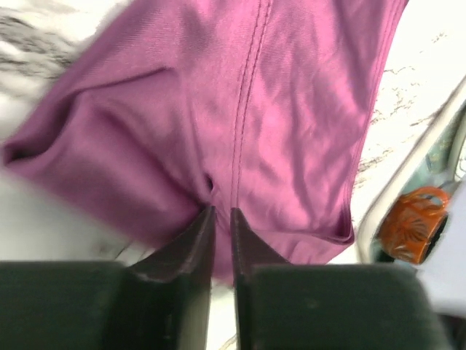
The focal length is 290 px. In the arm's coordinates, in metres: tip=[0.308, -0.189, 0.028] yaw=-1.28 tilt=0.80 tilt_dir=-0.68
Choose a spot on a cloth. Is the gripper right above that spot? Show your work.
Cloth: pixel (228, 105)
Going straight down, the gripper lands at: (208, 204)
Gap right in the picture ≈ 0.018 m
Gap up in the picture ≈ 0.051 m
Picture right, in the arm's axes = (cos(yaw), sin(yaw)) = (cos(-1.28), sin(-1.28)) = (0.287, -0.958)
Picture up, in the arm's axes = (-sin(yaw), cos(yaw)) = (0.958, 0.287)
Move = gap right × picture right + gap up × picture up = 0.018 × (0.287, -0.958) + 0.051 × (0.958, 0.287) = (0.054, -0.003) m
New position = tip + move = (0.308, -0.189) + (0.054, -0.003) = (0.362, -0.192) m
Distance to move = √(0.054² + (-0.003)²) = 0.054 m
Lined up (within 0.02 m)? 0.054 ≥ 0.02, so no
